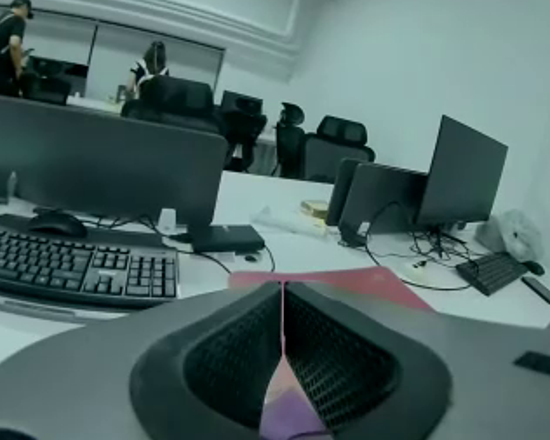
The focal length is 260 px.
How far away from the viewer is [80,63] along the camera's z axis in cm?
260.8

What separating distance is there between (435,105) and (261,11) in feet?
8.651

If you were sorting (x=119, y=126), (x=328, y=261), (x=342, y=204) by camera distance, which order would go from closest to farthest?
(x=119, y=126)
(x=328, y=261)
(x=342, y=204)

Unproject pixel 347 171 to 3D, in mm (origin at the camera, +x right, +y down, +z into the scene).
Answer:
(228, -148, 799)

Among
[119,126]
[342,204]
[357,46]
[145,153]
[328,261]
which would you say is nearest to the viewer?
[119,126]

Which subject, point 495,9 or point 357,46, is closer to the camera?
point 495,9

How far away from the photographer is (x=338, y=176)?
81.2cm

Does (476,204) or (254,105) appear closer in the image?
(476,204)

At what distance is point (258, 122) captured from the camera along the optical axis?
273.8 centimetres

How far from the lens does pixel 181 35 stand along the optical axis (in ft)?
9.204

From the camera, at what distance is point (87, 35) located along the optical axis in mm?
2460

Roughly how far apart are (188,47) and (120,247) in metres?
3.554

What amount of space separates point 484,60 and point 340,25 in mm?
1890

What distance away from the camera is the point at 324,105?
8.878 feet

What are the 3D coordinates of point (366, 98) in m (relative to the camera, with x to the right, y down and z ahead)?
(0.841, -1.079, 2.119)

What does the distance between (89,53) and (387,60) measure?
3639mm

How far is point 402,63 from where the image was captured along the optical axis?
67.60 inches

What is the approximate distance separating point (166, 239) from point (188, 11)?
2.982 meters

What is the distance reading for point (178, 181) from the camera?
0.603m

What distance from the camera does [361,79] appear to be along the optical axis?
85.39 inches

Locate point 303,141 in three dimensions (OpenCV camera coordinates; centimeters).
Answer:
(21.0, -56.5, 183.9)

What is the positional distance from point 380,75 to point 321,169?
1.071m

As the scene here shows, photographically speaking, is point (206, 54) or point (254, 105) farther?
point (206, 54)
